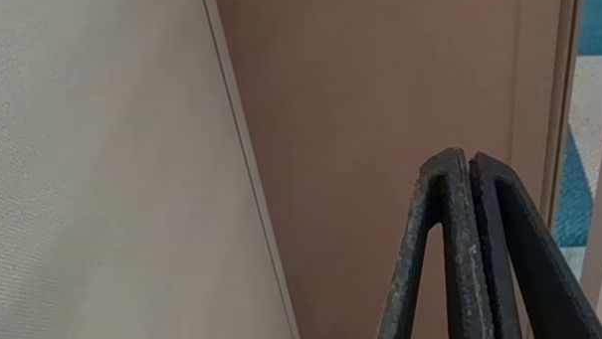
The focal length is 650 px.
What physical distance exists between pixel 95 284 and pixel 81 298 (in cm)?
1.6

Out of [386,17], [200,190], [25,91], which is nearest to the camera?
[25,91]

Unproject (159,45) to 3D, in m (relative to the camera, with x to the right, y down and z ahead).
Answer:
(-0.093, -0.084, 0.462)

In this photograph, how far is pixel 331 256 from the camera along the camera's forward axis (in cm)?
86.8

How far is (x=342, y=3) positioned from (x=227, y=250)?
0.925 feet

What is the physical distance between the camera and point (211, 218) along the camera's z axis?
530mm

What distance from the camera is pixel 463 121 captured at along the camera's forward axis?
730 mm

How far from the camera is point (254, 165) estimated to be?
0.661 meters

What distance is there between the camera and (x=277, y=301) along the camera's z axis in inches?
27.59

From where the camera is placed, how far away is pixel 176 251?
462 millimetres

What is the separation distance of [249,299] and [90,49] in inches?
12.19

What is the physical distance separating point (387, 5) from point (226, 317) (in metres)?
0.349

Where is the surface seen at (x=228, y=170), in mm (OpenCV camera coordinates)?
(-60, 1, 584)

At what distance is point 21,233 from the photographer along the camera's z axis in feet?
0.995

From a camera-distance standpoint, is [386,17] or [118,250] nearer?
[118,250]

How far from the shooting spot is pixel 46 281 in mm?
317

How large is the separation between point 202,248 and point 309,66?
0.915 ft

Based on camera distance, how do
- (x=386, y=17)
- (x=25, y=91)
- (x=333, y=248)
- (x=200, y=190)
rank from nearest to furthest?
(x=25, y=91) < (x=200, y=190) < (x=386, y=17) < (x=333, y=248)

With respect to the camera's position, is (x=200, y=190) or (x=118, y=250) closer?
(x=118, y=250)

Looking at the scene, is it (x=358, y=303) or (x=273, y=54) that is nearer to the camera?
(x=273, y=54)

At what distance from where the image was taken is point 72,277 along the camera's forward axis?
0.336 meters

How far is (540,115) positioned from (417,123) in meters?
0.141

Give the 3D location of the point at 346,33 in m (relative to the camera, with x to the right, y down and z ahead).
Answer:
(0.051, -0.143, 0.686)
